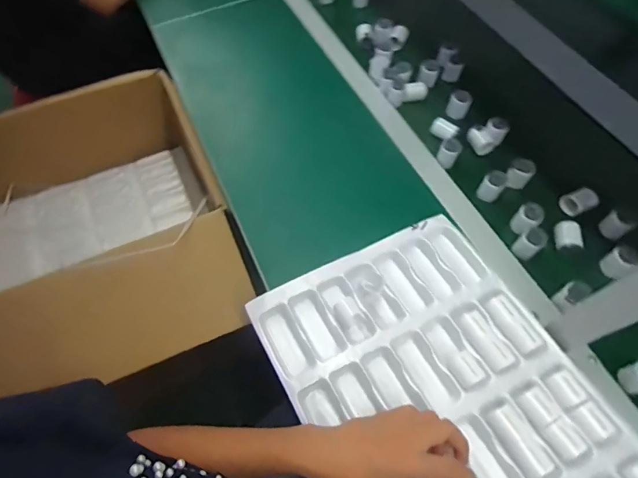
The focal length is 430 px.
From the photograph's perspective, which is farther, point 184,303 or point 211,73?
point 184,303

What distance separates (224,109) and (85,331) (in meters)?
0.481

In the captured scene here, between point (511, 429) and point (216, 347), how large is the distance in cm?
36.8

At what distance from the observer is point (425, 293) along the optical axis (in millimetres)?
594

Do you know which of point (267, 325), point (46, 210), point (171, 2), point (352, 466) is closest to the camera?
point (352, 466)

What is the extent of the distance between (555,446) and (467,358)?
118 mm

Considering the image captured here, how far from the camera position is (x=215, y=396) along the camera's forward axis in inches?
23.96

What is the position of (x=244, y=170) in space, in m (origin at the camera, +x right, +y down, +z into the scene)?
(-0.153, -0.137, 0.850)

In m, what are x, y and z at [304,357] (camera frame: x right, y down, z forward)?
(-0.022, 0.152, 0.553)

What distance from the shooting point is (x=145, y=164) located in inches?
34.98

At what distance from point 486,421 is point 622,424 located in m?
0.144

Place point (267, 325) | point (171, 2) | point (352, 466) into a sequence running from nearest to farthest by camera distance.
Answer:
point (352, 466) < point (267, 325) < point (171, 2)

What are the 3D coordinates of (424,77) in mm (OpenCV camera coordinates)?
(185, -294, 817)

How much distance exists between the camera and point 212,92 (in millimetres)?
763

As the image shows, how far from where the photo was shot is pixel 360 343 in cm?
54.9

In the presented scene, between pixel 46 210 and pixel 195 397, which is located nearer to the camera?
pixel 195 397

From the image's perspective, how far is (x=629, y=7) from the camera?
1195 mm

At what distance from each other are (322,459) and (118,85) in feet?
2.330

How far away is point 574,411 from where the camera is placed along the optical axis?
519 millimetres

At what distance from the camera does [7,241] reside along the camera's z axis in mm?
739

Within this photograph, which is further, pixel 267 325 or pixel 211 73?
pixel 211 73

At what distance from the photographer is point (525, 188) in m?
0.719

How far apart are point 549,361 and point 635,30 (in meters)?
1.083
